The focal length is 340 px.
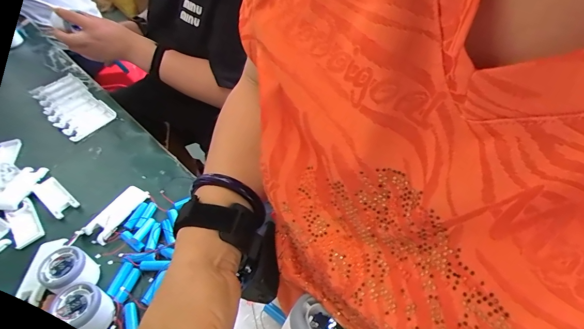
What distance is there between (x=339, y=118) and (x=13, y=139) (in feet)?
2.622

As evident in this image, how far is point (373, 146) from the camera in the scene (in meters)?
0.175

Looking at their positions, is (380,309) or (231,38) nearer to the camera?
(380,309)

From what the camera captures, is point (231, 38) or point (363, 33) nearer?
point (363, 33)

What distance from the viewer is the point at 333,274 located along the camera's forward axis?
19.7 cm

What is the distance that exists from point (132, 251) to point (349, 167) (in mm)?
439

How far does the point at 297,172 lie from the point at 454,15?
0.387 feet

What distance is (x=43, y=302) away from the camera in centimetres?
46.9

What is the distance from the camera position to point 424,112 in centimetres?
16.1

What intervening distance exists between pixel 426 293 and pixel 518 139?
8.6 cm

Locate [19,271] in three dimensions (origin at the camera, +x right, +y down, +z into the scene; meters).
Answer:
(-0.423, 0.166, 0.522)

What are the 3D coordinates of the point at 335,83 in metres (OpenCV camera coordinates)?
(0.024, -0.045, 0.186)

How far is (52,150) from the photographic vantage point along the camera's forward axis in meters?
0.676

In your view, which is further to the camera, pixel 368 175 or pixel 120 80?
pixel 120 80

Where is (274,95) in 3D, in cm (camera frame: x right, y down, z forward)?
(-1.1, -4.3, 21.1)

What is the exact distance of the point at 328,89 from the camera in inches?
7.39

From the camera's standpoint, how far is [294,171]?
0.212 metres

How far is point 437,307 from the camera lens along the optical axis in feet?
0.527

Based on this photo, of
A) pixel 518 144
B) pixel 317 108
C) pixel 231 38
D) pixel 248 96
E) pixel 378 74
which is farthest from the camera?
pixel 231 38

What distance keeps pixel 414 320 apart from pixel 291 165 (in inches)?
4.29

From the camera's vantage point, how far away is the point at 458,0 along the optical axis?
13.4 centimetres

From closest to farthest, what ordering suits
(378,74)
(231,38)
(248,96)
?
1. (378,74)
2. (248,96)
3. (231,38)

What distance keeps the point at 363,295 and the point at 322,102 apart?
11.0cm
